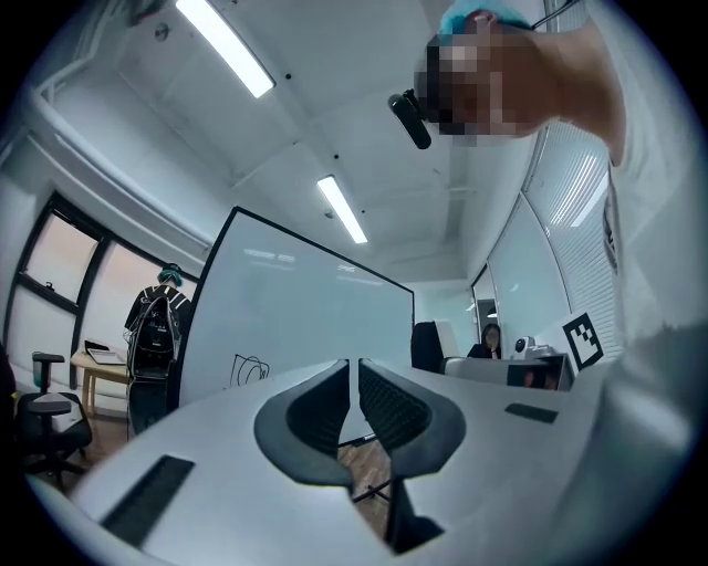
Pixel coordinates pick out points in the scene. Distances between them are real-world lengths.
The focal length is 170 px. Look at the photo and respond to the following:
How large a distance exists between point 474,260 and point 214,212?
366.0 cm

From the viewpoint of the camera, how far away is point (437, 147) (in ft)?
4.994

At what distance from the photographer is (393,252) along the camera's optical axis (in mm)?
3523

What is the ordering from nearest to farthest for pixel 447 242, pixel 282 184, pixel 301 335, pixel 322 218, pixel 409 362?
pixel 301 335 < pixel 409 362 < pixel 282 184 < pixel 322 218 < pixel 447 242

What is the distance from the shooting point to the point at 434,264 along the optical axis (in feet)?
10.175

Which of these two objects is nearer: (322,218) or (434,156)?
(434,156)

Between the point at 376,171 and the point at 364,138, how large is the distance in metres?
0.474

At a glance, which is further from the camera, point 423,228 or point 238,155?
point 423,228

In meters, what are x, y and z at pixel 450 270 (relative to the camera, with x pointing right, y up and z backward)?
(1.863, 0.209, -2.923)

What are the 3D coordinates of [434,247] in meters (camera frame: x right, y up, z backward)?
(1.647, 0.696, -3.165)

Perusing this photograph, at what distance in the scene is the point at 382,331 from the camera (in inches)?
35.47

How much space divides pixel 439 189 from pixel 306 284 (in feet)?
7.621

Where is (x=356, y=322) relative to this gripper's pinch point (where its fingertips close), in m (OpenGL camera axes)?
(0.010, -0.146, -0.688)

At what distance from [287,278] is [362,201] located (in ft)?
7.293

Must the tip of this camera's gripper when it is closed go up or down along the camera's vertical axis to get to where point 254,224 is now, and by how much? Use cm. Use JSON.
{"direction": "up", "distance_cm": 27.1}

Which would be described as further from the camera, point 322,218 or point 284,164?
point 322,218

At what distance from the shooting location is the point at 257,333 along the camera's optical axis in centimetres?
50.6

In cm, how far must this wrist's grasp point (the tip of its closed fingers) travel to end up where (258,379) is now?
55.7

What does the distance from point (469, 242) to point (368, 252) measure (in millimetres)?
2061

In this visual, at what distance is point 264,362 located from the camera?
0.498m

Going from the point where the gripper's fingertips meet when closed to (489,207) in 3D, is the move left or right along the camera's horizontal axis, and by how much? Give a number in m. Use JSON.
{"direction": "right", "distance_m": 1.535}

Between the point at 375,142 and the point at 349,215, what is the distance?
926 millimetres

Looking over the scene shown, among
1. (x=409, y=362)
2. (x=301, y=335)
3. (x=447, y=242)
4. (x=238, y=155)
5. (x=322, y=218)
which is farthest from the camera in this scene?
(x=447, y=242)

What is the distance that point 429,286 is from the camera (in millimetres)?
2899

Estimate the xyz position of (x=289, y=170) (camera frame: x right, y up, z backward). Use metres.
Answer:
(-0.832, 1.448, -1.879)

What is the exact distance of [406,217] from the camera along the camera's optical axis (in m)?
2.639

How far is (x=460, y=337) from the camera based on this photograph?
7.796 ft
